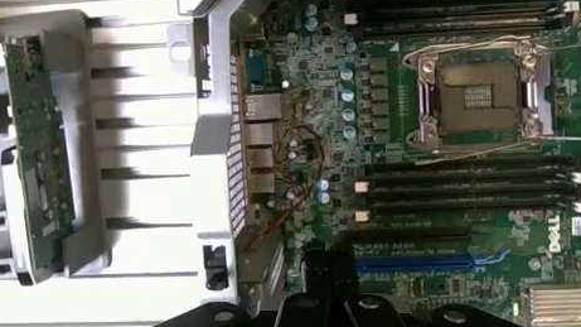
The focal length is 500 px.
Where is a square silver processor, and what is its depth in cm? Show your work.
Position in the image: (494, 95)
Opposite edges: (419, 97), (545, 91)
Apparent size = √((545 − 419)² + (97 − 91)²) = 126 px
Physical size ≈ 8.5 cm
Distance = focal length × physical size ÷ apparent size = 500 × 8.5 ÷ 126 = 33.7 cm
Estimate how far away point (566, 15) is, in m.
0.33
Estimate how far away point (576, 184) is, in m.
0.34
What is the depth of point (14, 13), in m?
0.39
